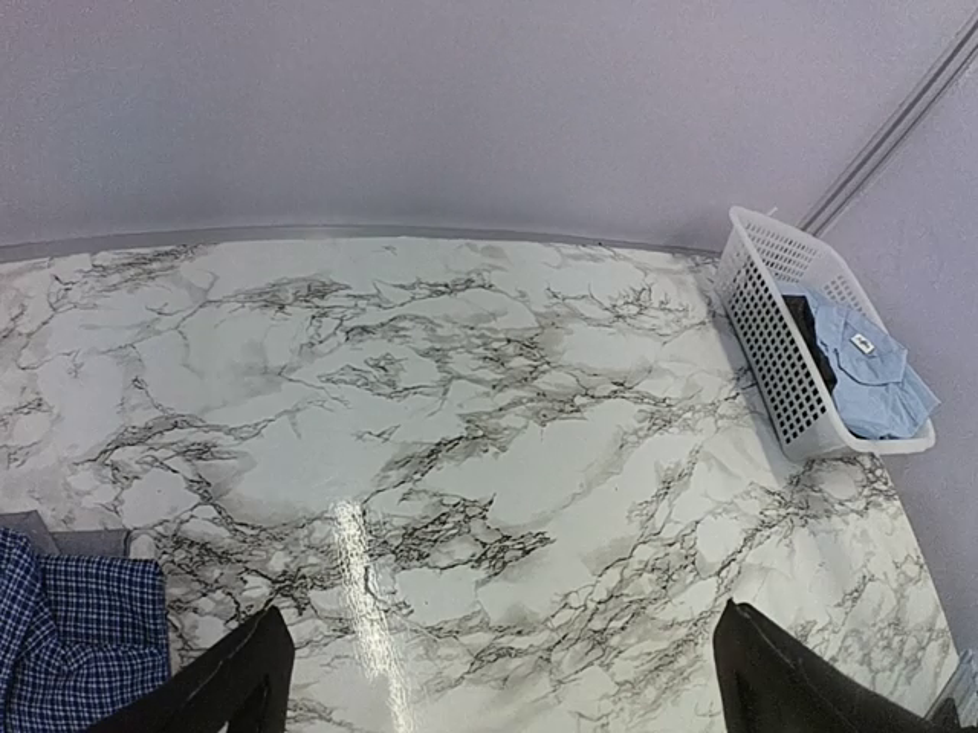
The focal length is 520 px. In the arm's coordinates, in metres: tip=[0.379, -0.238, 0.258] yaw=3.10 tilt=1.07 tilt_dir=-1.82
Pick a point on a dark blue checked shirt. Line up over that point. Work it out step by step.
Dark blue checked shirt: at (83, 619)
Going straight down, the gripper lands at: (370, 671)
Error right in the image: about -0.177 m
Error up in the image: about -0.003 m
Image right, in the arm's axes = (cos(yaw), sin(yaw)) = (cos(3.10), sin(3.10)) = (-0.999, 0.042)
Image up, in the arm's axes = (-sin(yaw), cos(yaw)) = (-0.042, -0.999)
Move = error right * image right + error up * image up = -0.177 * (-0.999, 0.042) + (-0.003) * (-0.042, -0.999) = (0.177, -0.004) m
New position = tip + move = (0.379, -0.238) + (0.177, -0.004) = (0.556, -0.242) m
Length of the move = sqrt(0.177^2 + (-0.004)^2) = 0.177 m
Already lined up (within 0.02 m)? 0.177 >= 0.02, so no
